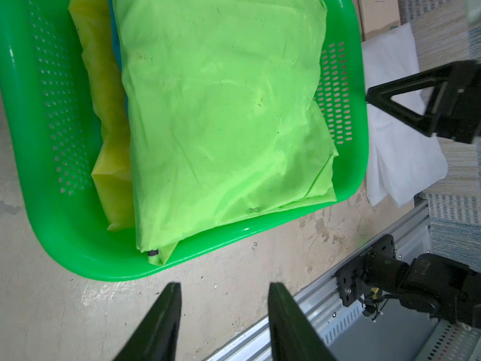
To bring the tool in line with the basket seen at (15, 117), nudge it left.
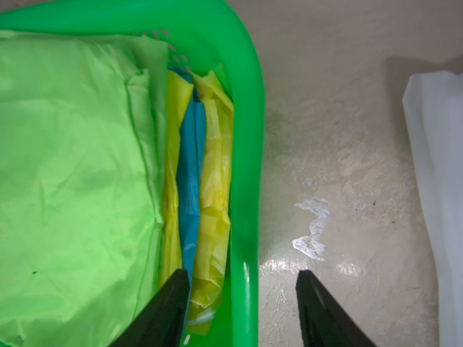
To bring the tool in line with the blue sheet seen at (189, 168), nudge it left.
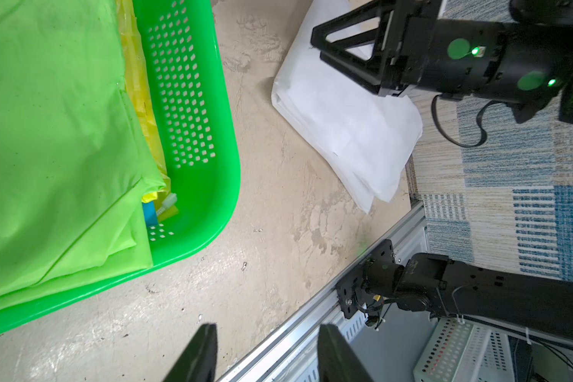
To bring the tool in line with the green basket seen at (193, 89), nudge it left.
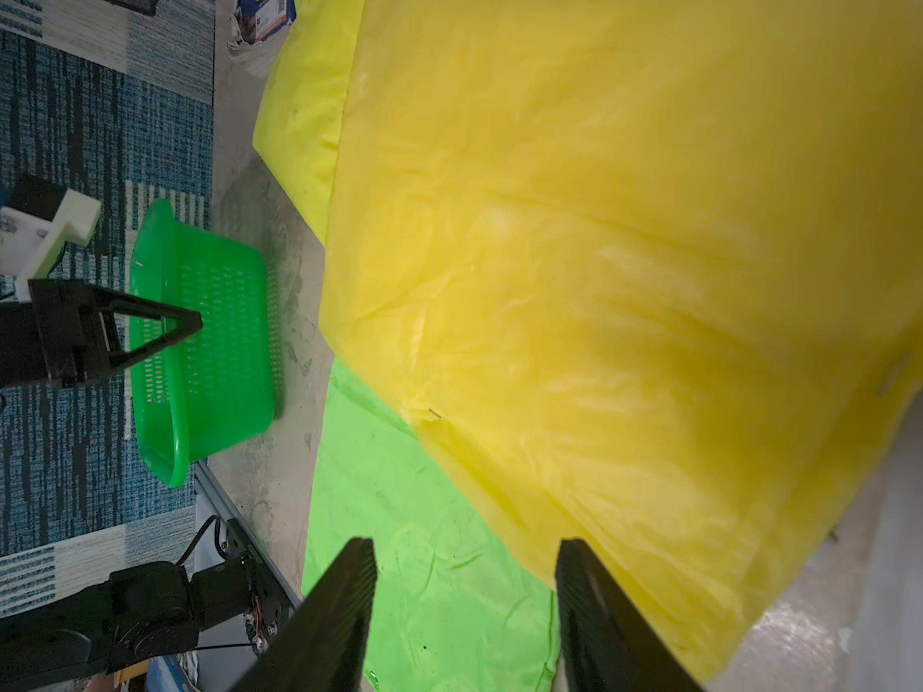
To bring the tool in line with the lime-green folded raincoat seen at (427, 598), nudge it left.
